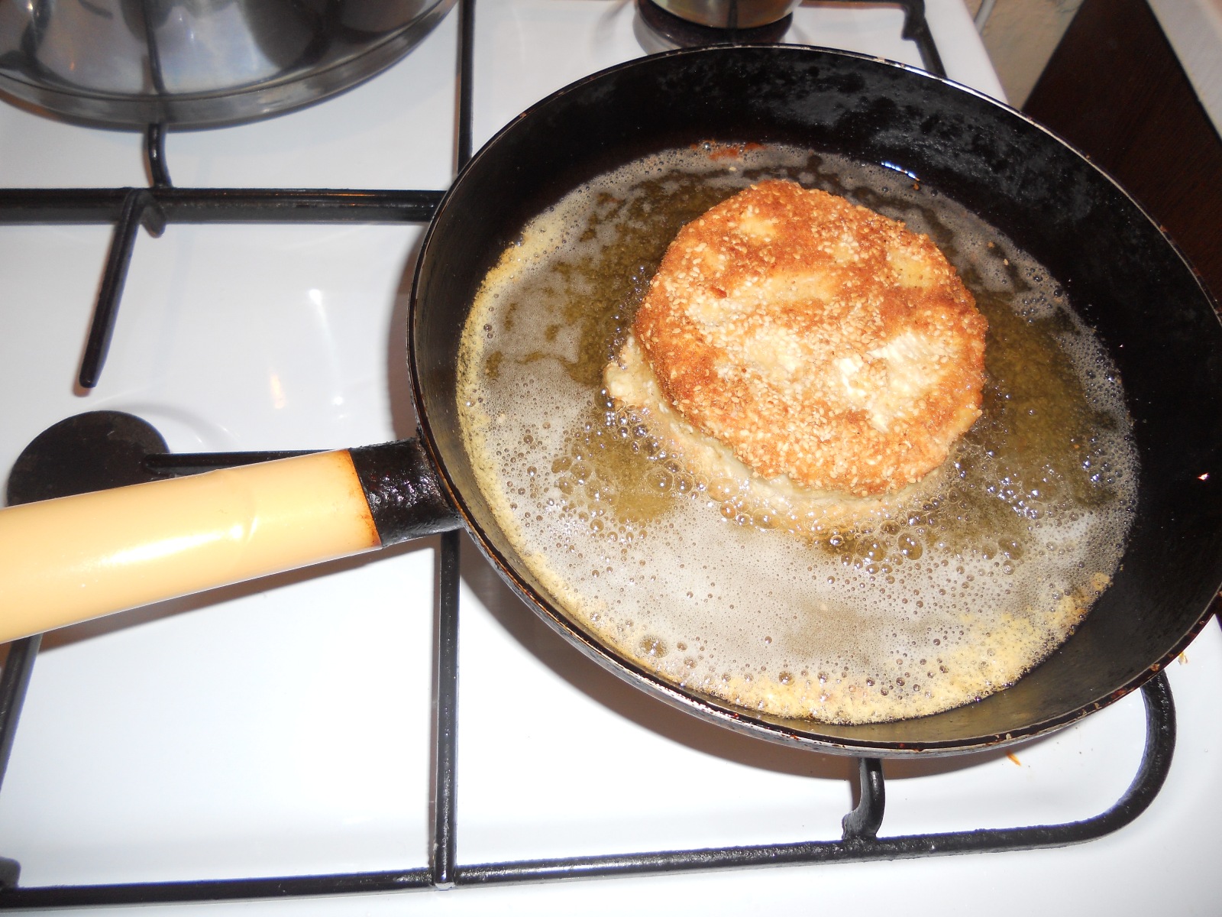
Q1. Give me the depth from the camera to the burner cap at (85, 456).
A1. 12.7 inches.

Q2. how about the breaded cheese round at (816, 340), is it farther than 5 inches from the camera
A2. Yes.

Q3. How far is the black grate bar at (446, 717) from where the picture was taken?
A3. 11.4 inches.

